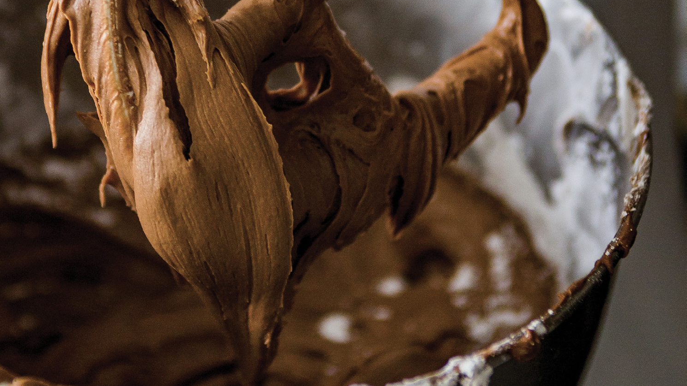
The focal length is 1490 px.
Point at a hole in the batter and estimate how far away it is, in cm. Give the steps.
Pixel: (300, 83)
Edges: (266, 98), (329, 67)
Apparent size = sqrt((329 - 266)^2 + (98 - 67)^2) = 70 px
Physical size: about 2.0 cm
Distance from the camera = focal length * physical size / apparent size = 1490 * 2.0 / 70 = 42.6 cm
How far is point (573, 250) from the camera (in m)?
0.534
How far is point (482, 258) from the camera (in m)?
0.568
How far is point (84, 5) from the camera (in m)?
0.362
